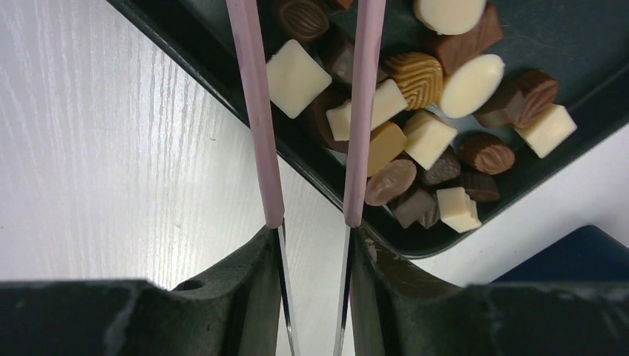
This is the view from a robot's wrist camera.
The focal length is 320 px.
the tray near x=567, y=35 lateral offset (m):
0.15 to the right
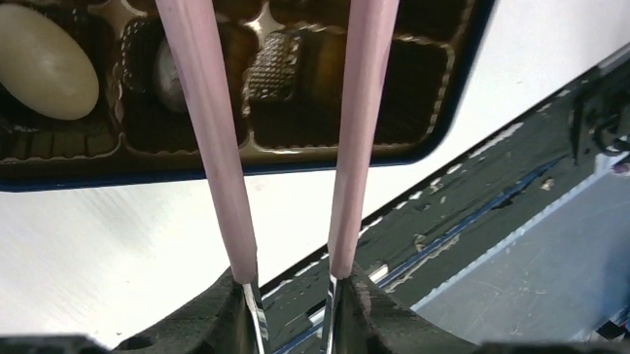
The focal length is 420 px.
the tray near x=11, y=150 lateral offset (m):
0.08 to the left
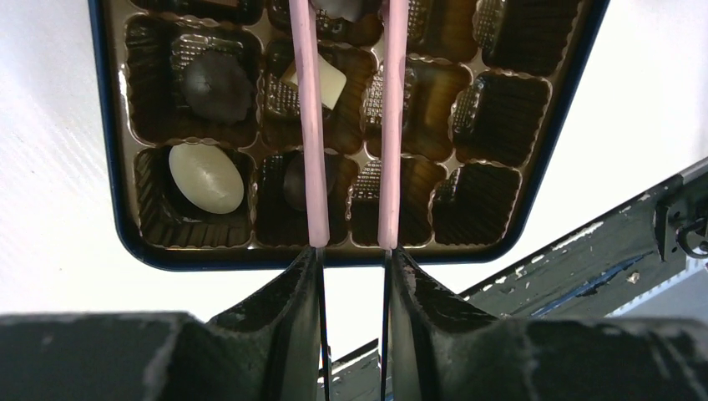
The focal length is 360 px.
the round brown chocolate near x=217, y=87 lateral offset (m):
0.06 to the left
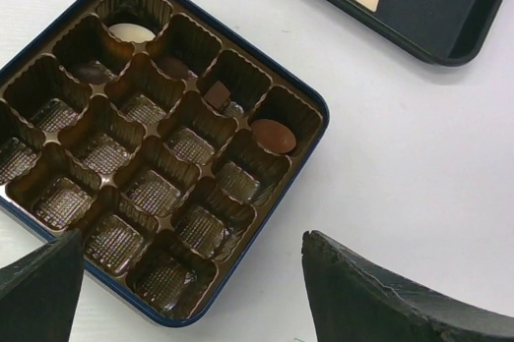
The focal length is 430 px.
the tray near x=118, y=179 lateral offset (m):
0.05 to the left
